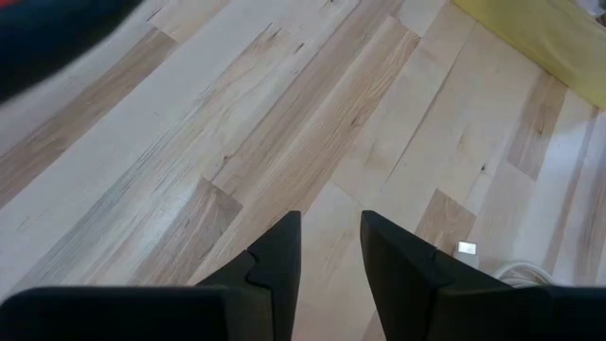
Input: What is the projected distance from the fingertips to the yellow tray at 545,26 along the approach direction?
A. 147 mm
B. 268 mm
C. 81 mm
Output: B. 268 mm
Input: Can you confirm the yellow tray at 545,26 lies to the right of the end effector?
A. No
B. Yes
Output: B. Yes
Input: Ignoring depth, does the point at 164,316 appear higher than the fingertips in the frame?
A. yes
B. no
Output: B. no
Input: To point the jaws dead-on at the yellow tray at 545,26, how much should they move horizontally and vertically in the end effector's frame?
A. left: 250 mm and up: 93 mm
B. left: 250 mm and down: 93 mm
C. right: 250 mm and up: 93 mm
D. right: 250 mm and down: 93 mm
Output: C. right: 250 mm and up: 93 mm
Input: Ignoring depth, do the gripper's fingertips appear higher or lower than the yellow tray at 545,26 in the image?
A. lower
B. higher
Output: A. lower
